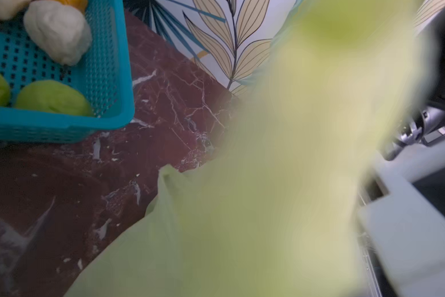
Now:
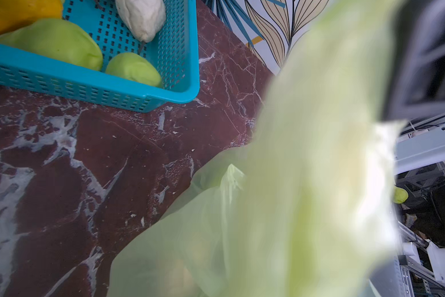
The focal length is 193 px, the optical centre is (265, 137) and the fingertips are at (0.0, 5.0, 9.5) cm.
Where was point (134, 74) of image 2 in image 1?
[53, 103]
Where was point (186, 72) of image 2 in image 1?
[118, 94]
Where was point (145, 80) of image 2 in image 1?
[69, 108]
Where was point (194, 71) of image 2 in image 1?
[127, 93]
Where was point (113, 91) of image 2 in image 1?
[26, 125]
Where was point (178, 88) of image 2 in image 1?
[110, 113]
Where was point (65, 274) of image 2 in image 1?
out of view
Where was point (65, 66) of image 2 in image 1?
out of view
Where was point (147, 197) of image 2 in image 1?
[84, 236]
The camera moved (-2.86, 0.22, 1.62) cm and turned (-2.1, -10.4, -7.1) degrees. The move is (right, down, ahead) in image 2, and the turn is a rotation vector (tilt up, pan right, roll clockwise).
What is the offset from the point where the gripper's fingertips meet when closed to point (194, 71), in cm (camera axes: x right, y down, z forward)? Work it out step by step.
Match in image 1: (127, 93)
Lens distortion: small, but non-square pixels can throw off triangulation
Depth by eye: about 27.1 cm
Right of the camera: about -9.9 cm
Down from the camera: about -8.6 cm
From the fingertips = (right, down, depth) - fingertips = (-9.9, -8.6, 27.1) - (0.0, 5.0, 9.5) = (-9.9, -13.6, 17.6) cm
Would the fingertips close on that exact spot? no
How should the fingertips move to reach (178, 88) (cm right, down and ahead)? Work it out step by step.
Match in image 1: (110, 113)
Lens distortion: small, but non-square pixels can throw off triangulation
Depth by eye: about 27.6 cm
Right of the camera: about -12.4 cm
Down from the camera: about -6.5 cm
From the fingertips = (right, down, depth) - fingertips = (-12.4, -6.5, 27.6) - (0.0, 5.0, 9.5) = (-12.4, -11.5, 18.1) cm
Would the fingertips close on that exact spot? no
